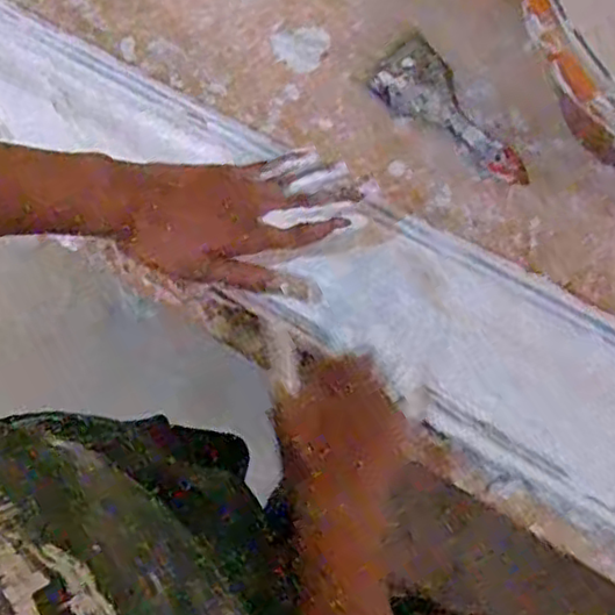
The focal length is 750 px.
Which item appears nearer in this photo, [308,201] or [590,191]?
[308,201]

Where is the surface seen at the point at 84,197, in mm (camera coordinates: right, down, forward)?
(-140, -69, 475)

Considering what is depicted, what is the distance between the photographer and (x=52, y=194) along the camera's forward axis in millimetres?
463

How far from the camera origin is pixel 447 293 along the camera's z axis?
0.544 m

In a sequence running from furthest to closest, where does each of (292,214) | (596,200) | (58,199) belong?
(596,200) → (292,214) → (58,199)

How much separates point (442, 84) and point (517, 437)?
0.937 ft

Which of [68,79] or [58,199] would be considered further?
[68,79]

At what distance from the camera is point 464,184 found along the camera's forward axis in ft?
1.979

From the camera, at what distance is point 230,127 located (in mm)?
595

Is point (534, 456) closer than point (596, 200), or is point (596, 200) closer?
point (534, 456)

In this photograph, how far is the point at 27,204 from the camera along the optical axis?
453mm

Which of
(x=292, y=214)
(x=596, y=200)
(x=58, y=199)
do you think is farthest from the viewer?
(x=596, y=200)

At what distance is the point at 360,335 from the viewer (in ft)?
1.761

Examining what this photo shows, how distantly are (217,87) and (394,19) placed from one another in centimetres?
15.6

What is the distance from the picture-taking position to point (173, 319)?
3.959 feet

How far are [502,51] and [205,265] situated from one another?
297 mm

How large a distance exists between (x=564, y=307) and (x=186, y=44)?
37.7 cm

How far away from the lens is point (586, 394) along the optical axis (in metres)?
0.518

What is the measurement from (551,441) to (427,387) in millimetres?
91

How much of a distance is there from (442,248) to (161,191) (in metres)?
0.204

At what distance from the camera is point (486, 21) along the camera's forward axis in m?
0.608

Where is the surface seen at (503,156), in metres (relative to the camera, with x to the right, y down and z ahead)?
(0.156, -0.120, 0.600)

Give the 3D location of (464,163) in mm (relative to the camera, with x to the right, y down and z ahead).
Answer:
(125, -115, 604)
